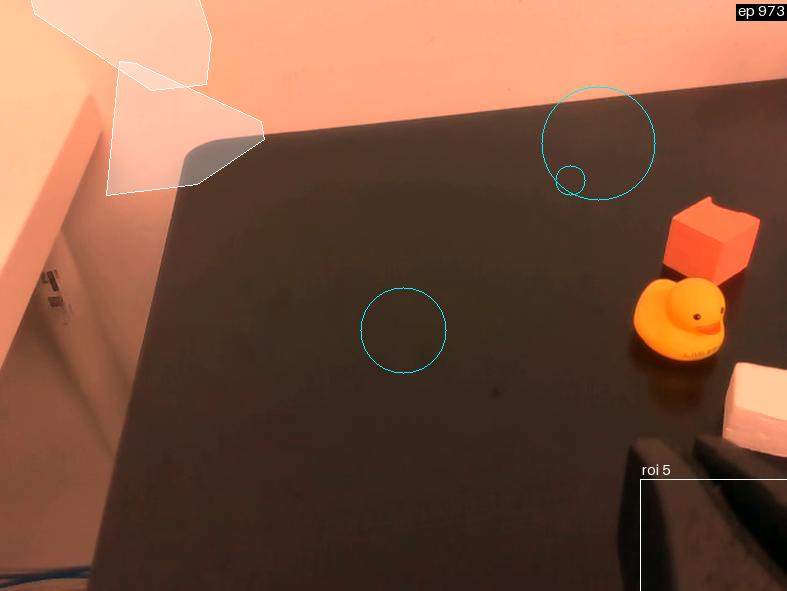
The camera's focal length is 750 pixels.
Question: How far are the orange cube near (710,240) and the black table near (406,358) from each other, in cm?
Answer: around 20.0cm

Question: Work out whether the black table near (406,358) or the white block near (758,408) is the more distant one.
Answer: the black table

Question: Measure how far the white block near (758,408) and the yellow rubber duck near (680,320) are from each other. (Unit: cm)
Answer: around 6.7cm

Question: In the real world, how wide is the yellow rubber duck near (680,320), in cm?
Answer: around 4.9cm

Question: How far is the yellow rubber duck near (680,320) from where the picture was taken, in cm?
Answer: around 41.7cm

